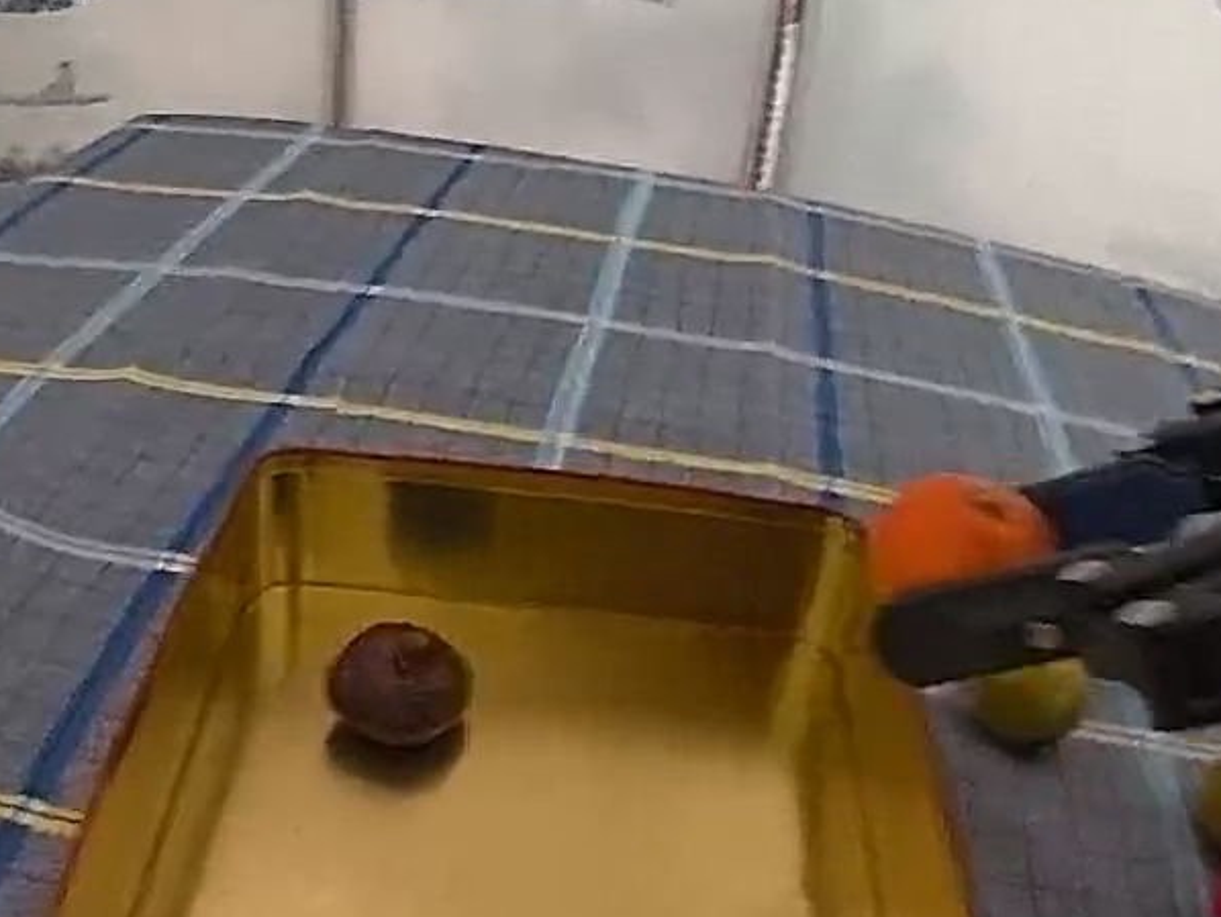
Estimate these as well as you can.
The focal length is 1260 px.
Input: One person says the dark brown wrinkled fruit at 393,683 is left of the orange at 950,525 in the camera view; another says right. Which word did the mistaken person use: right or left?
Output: Right
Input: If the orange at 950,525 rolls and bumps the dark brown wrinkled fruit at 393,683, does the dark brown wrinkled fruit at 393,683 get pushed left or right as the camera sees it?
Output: Left
